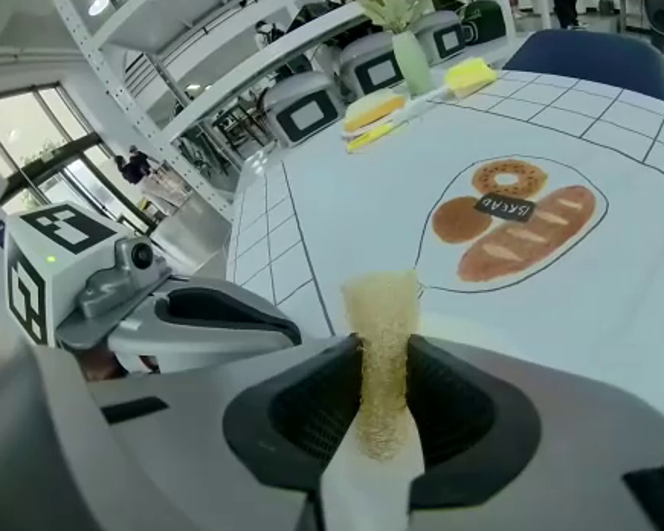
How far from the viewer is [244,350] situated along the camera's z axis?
12.3cm

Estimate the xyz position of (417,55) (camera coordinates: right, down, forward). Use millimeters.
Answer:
(142, -388, 298)

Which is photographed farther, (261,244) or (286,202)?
(286,202)

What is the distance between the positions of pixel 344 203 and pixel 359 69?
0.911 metres

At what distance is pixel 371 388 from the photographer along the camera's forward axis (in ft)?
0.359

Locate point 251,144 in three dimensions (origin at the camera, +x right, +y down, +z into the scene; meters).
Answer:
(-1.492, -2.041, 3.683)

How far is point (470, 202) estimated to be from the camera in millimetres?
172

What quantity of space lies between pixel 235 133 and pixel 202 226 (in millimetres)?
1860

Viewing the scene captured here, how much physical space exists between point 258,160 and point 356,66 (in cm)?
64.9

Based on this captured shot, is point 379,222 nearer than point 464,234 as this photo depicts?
No

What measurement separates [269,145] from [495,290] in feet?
4.364

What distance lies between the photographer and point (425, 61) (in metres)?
0.306

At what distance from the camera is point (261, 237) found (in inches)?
13.97

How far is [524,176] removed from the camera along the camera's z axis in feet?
0.487

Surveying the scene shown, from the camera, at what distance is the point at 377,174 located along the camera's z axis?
275mm

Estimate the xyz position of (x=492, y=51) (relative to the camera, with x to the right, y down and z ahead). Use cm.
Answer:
(75.1, -105.6, 65.0)

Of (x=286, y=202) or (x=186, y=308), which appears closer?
(x=186, y=308)

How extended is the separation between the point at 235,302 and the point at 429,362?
126 millimetres

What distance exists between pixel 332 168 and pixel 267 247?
163 millimetres

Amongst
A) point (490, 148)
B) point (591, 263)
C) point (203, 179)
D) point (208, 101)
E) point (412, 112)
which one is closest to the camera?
point (591, 263)

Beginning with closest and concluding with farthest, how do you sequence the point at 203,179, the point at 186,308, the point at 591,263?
the point at 591,263 < the point at 186,308 < the point at 203,179

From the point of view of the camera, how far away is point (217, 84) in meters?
0.584

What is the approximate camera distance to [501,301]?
123 millimetres
